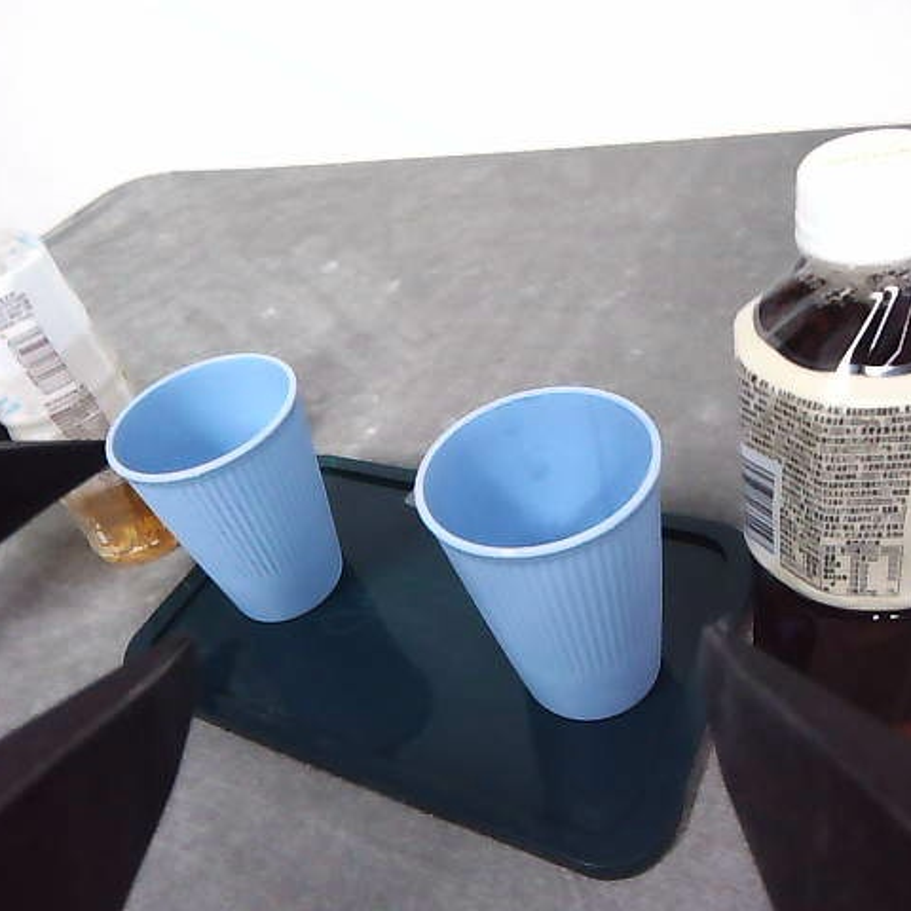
Relative to the end effector, the label @ column 18, row 333 falls on the left.
Relative to the end effector, the dark bottle @ column 877, row 359 falls on the right.
Relative to the end effector, the tray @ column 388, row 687 falls on the left.
